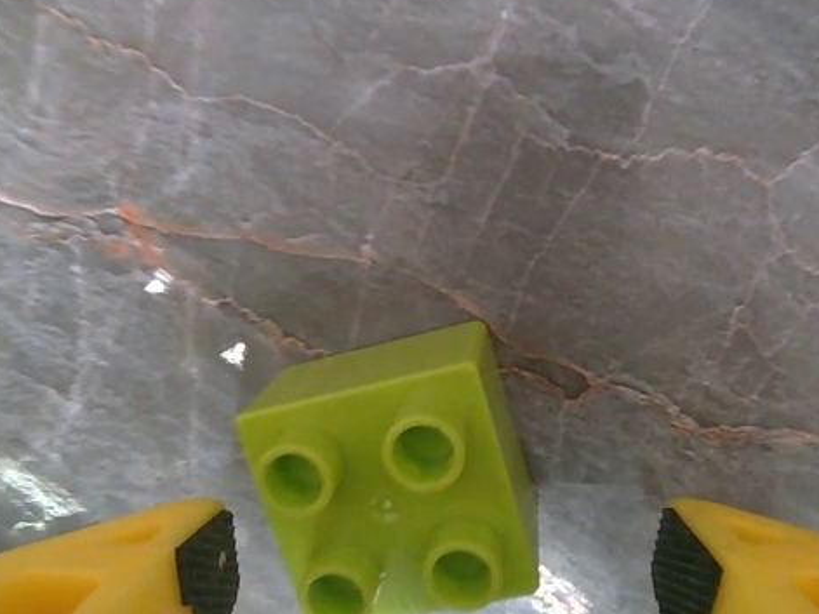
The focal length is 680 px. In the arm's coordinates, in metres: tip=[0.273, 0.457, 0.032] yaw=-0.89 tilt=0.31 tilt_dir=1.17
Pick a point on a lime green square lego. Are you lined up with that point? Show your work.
Lime green square lego: at (392, 498)
Where the gripper would land: (444, 530)
Error right in the image ≈ -0.005 m
Error up in the image ≈ 0.010 m
Image right, in the arm's axes = (cos(yaw), sin(yaw)) = (cos(-0.89), sin(-0.89)) = (0.629, -0.777)
Image up, in the arm's axes = (-sin(yaw), cos(yaw)) = (0.777, 0.629)
Move = error right * image right + error up * image up = -0.005 * (0.629, -0.777) + 0.010 * (0.777, 0.629) = (0.005, 0.010) m
New position = tip + move = (0.273, 0.457) + (0.005, 0.010) = (0.278, 0.467) m
Distance to move = sqrt(0.005^2 + 0.010^2) = 0.011 m
Lined up (within 0.02 m)? 0.011 < 0.02, so yes
